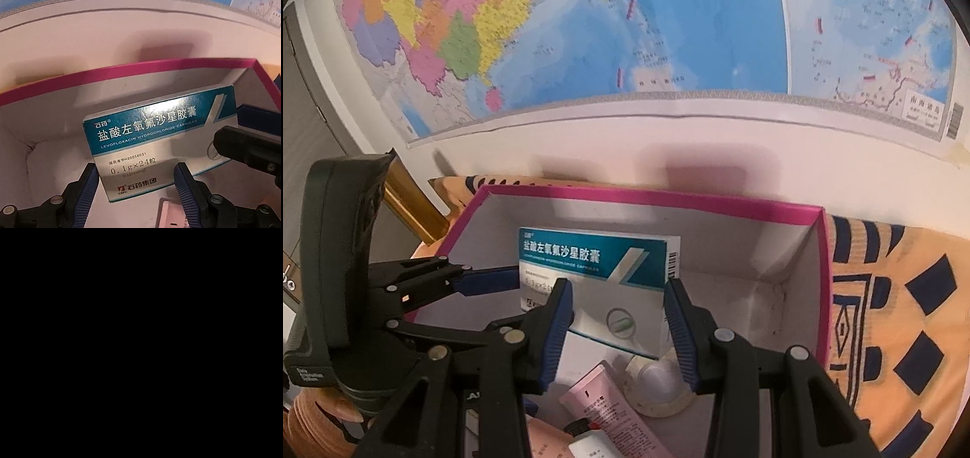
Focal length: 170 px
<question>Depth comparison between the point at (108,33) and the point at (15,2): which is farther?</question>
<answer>Comparing the point at (108,33) with the point at (15,2), the object at greater depth is the point at (108,33).</answer>
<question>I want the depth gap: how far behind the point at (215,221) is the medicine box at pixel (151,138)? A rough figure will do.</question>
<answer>The distance from the camera to the medicine box at pixel (151,138) exceeds that to the point at (215,221) by 51 mm.</answer>
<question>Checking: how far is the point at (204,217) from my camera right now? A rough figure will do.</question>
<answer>The scene depth at the point at (204,217) is 65 mm.</answer>
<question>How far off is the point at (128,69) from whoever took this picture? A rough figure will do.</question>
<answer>The camera sees the point at (128,69) at a depth of 131 mm.</answer>
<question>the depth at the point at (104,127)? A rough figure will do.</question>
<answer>The range from the camera to the point at (104,127) is 105 mm.</answer>
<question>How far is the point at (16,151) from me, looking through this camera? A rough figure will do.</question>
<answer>The distance between the lens and the point at (16,151) is 151 mm.</answer>
